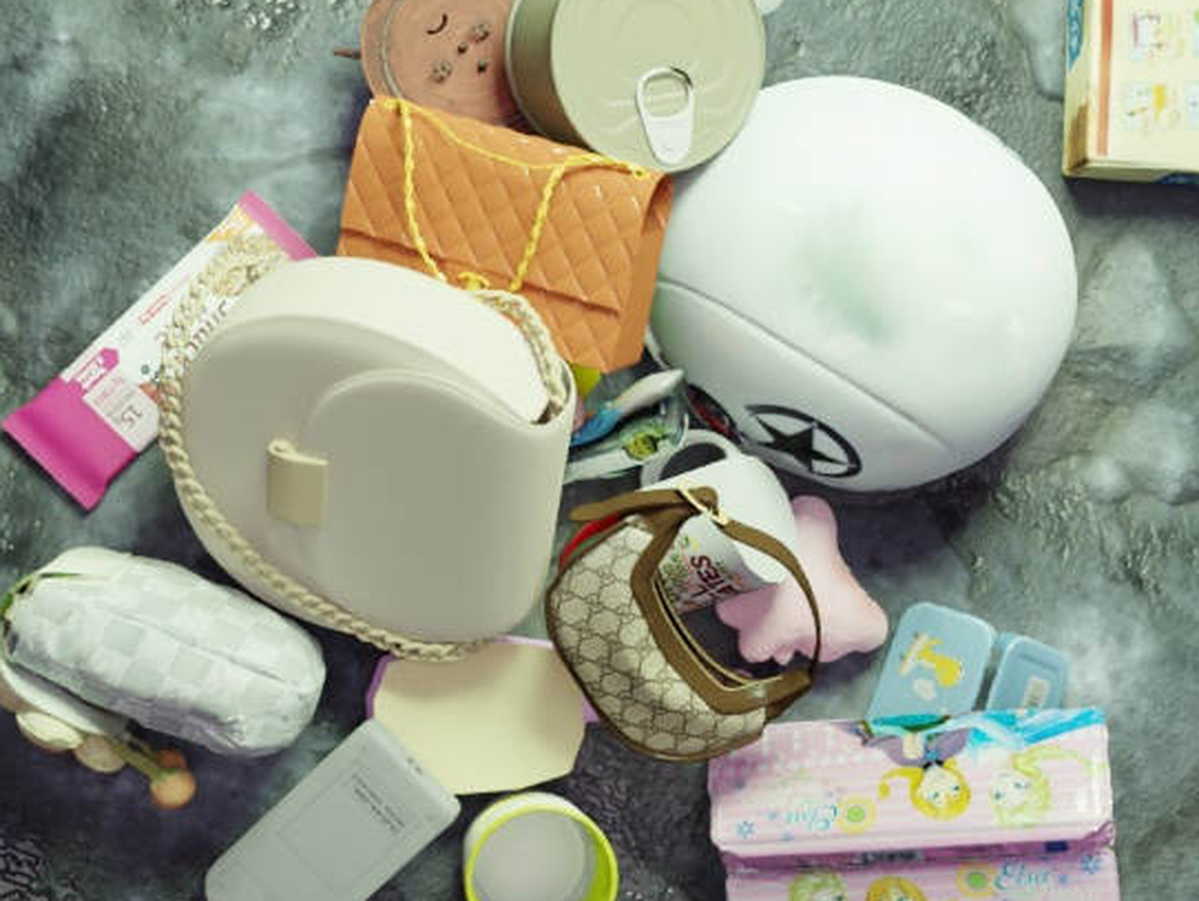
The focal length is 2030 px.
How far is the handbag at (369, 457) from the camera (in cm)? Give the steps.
Edges: (161, 446), (569, 446)
True span ≈ 22.1 cm
Span in pixels = 569 - 161 = 408 px
Distance = focal length * true span / span in pixels = 2030 * 22.1 / 408 = 110.0 cm
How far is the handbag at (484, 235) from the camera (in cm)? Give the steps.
Edges: (346, 188), (657, 282)
True span ≈ 17.5 cm
Span in pixels = sqrt((657 - 346)^2 + (282 - 188)^2) = 325 px
Distance = focal length * true span / span in pixels = 2030 * 17.5 / 325 = 109.3 cm
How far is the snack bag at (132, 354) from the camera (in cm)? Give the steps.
Edges: (290, 226), (45, 472)
True span ≈ 20.0 cm
Span in pixels = sqrt((290 - 45)^2 + (472 - 226)^2) = 347 px
Distance = focal length * true span / span in pixels = 2030 * 20.0 / 347 = 117.0 cm
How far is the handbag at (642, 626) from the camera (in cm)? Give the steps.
Edges: (545, 624), (822, 624)
True span ≈ 15.2 cm
Span in pixels = 822 - 545 = 277 px
Distance = focal length * true span / span in pixels = 2030 * 15.2 / 277 = 111.4 cm
